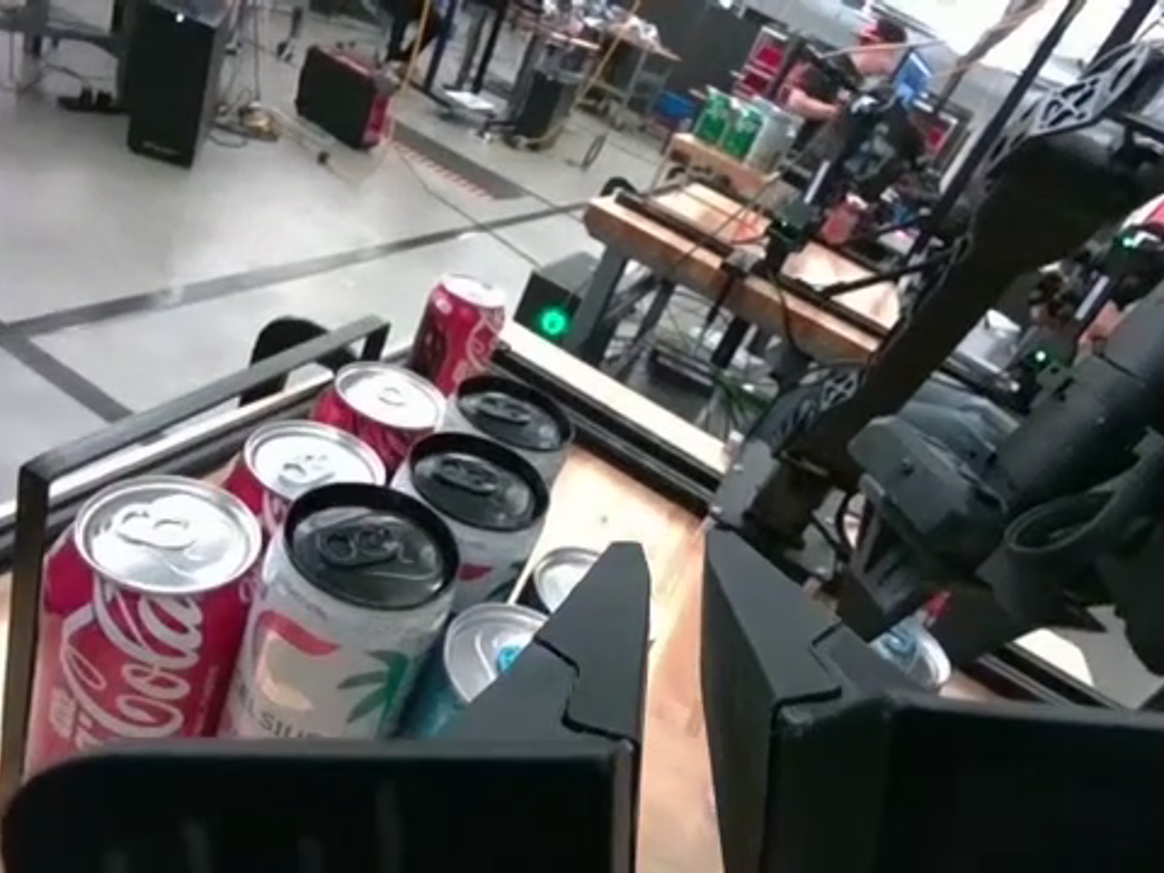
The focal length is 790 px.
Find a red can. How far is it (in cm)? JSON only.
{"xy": [464, 314], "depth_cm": 63.4}
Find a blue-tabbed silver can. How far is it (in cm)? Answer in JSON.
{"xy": [491, 631], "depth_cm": 25.3}
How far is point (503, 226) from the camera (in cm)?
430.3
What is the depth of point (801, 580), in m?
0.71
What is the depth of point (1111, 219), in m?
0.47
